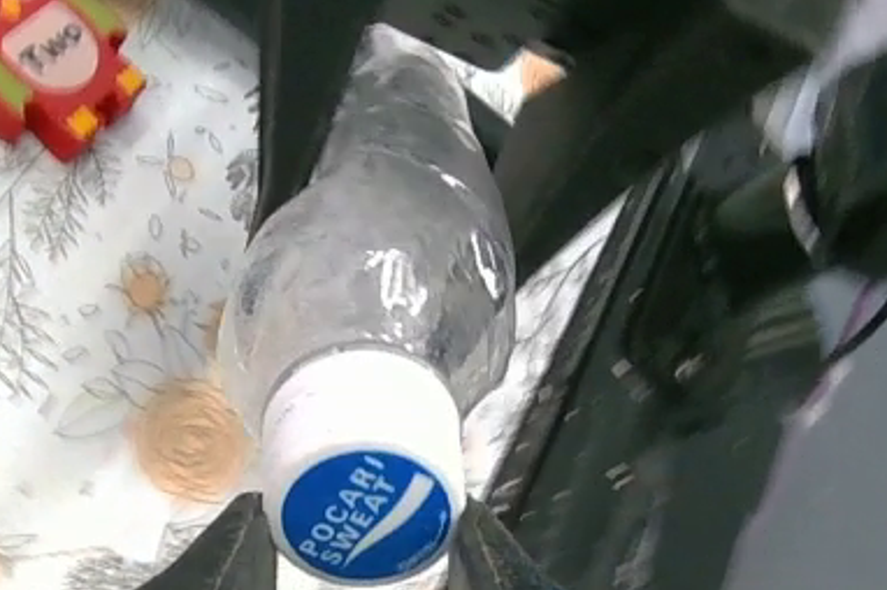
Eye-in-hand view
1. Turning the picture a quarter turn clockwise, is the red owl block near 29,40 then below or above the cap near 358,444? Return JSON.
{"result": "above"}
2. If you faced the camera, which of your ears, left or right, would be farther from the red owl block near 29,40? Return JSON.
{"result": "left"}
